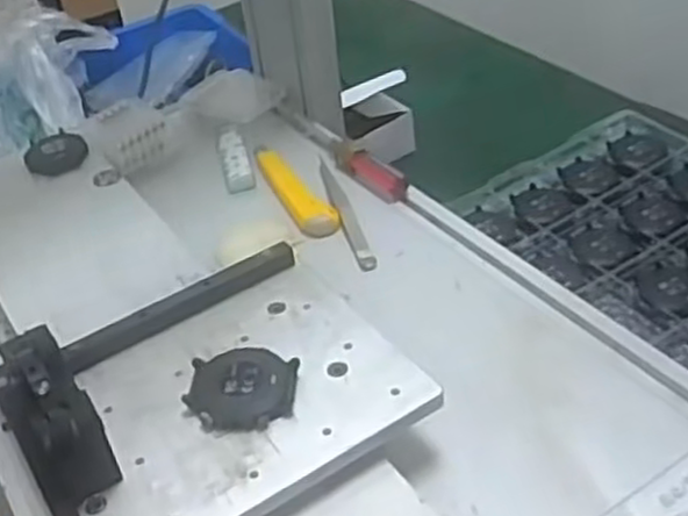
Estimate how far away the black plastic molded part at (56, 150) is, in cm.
67.0
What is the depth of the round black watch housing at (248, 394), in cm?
42.5
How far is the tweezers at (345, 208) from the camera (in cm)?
59.7
